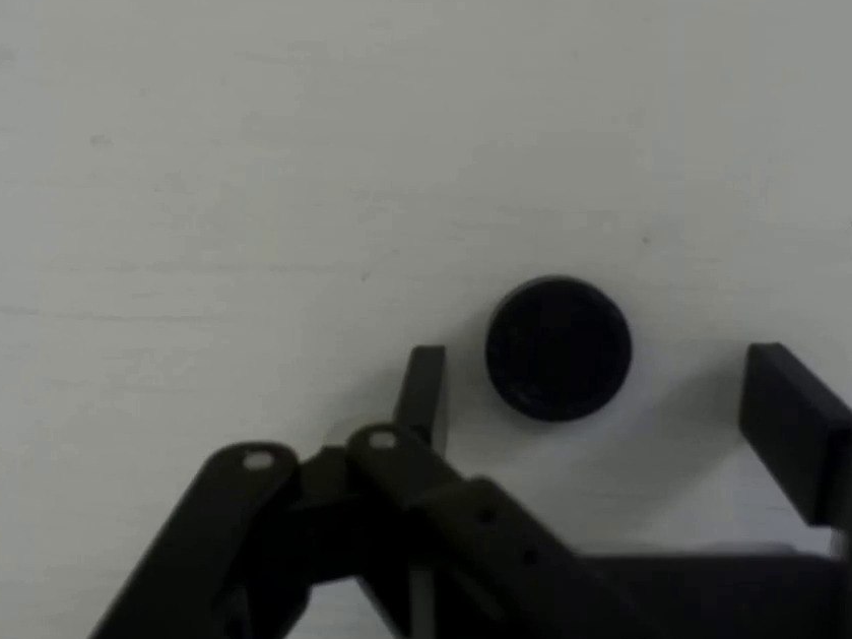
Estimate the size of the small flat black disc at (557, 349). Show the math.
True size ≈ 3.2 cm
Opposite edges: (485, 349), (632, 349)
Apparent size = 632 − 485 = 147 px
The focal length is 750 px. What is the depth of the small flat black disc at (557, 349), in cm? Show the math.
Distance = focal length × true size ÷ apparent size = 750 × 3.2 ÷ 147 = 16.3 cm
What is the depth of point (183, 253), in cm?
16.0
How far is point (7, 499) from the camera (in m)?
0.17
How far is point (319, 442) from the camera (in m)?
0.17
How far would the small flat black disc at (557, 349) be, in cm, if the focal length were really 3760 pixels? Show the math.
Distance = focal length × true size ÷ apparent size = 3760 × 3.2 ÷ 147 = 81.9 cm
